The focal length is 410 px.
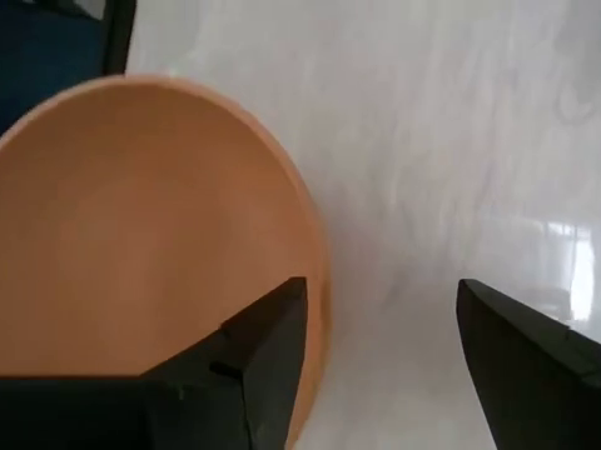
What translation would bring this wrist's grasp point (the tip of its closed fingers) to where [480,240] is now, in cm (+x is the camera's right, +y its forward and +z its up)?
(5.4, 5.8, 1.2)

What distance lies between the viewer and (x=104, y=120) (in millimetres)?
167

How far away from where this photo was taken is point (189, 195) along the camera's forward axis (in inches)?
7.57

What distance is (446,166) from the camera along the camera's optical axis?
0.576ft

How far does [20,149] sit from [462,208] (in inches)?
6.99

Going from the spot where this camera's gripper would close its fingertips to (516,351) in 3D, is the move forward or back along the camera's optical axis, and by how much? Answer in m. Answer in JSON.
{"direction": "back", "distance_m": 0.038}

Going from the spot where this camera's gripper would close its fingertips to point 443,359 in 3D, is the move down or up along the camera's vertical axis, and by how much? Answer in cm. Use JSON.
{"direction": "down", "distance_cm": 3.8}

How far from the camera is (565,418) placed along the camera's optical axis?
56mm

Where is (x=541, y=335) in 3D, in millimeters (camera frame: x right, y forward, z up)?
(42, 67, -19)

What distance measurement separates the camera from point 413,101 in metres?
0.183

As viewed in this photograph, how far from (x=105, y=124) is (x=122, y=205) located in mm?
39

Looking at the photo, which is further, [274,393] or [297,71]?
[297,71]

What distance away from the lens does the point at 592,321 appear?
149 mm

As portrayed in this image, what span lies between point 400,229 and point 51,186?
0.150 meters

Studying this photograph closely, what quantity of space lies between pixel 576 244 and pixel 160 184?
17.9 centimetres

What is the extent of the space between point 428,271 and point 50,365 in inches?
6.49

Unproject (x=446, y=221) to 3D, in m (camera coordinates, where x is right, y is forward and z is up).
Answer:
(0.064, 0.172, 0.001)

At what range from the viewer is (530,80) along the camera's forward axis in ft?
0.548

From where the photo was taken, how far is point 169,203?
0.194m

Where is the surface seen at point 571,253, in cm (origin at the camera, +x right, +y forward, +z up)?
(10.9, 15.3, -1.1)

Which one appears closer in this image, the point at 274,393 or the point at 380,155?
the point at 274,393

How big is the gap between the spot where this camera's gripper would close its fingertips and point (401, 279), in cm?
7.7

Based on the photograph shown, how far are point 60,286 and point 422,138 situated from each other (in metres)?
0.174

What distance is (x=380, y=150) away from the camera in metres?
0.193

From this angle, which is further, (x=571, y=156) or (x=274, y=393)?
(x=571, y=156)
